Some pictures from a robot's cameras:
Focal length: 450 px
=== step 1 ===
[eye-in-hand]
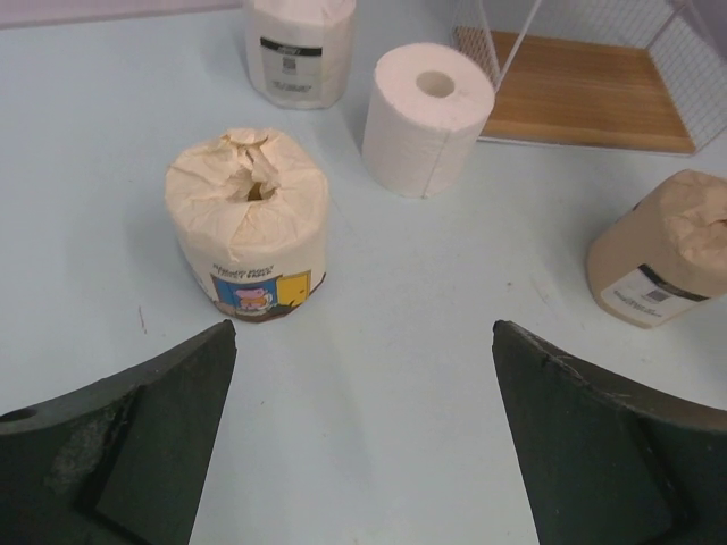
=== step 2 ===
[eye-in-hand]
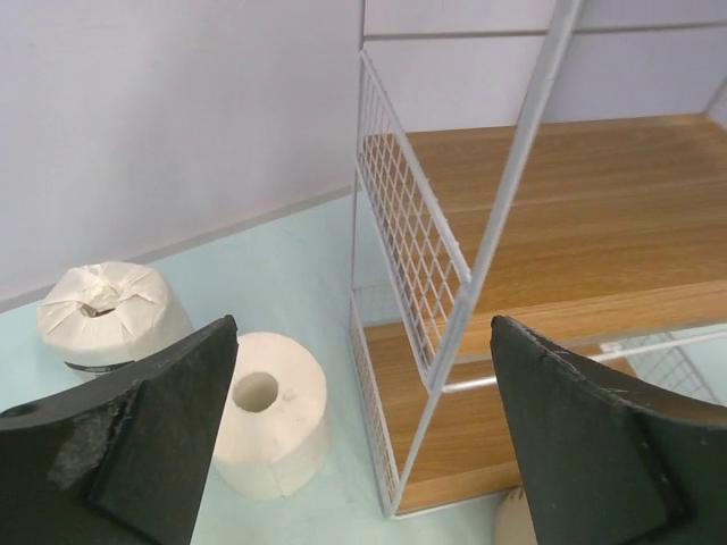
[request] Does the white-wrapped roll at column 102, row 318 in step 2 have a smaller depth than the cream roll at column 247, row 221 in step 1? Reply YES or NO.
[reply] NO
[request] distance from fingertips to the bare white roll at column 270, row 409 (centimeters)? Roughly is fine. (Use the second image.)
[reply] roughly 22 centimeters
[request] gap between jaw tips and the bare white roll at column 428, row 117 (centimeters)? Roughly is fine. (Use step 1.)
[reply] roughly 28 centimeters
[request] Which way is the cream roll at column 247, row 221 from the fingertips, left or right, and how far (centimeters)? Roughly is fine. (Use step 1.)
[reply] left by 8 centimeters
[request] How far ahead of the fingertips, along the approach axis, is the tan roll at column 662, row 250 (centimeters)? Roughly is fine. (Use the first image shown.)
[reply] roughly 16 centimeters
